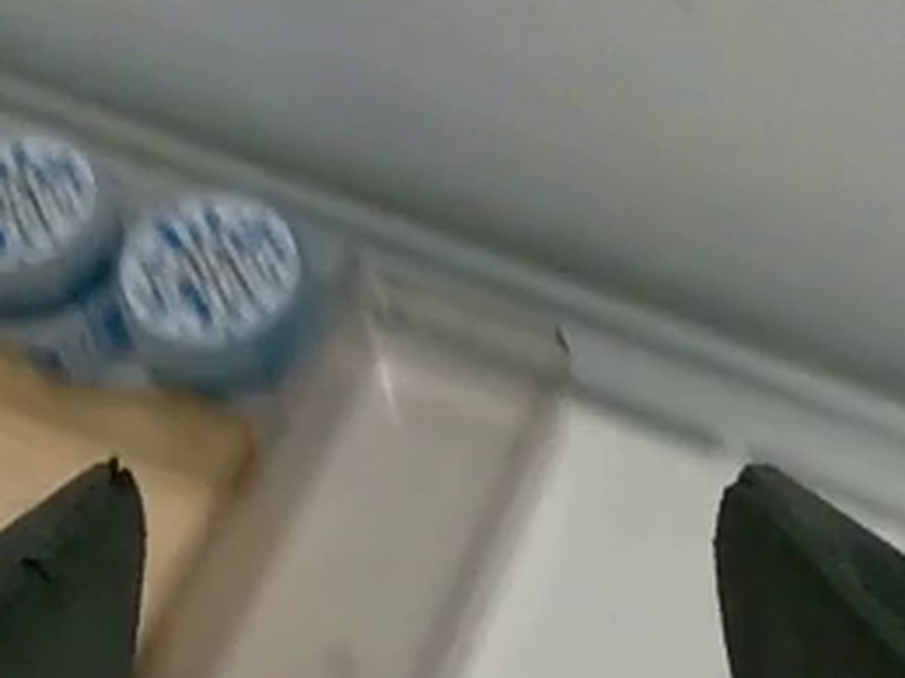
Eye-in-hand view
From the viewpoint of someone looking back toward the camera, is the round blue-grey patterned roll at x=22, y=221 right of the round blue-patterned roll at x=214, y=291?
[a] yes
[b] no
a
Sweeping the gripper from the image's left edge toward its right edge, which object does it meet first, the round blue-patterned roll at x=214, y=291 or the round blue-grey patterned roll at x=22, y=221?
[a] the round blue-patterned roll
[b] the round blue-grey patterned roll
b
